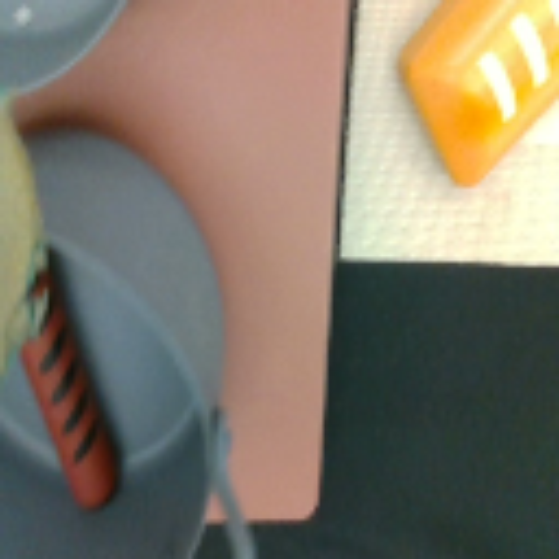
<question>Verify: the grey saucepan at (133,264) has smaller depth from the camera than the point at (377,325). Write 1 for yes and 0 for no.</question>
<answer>1</answer>
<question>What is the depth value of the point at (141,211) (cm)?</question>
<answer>Around 16.4 cm.</answer>
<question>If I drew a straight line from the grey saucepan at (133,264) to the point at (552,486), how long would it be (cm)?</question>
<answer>Around 25.7 cm.</answer>
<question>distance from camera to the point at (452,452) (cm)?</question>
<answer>Close to 28.7 cm.</answer>
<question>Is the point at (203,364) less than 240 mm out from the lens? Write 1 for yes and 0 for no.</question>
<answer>1</answer>
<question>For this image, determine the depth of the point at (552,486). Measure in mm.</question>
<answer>I'd say 296 mm.</answer>
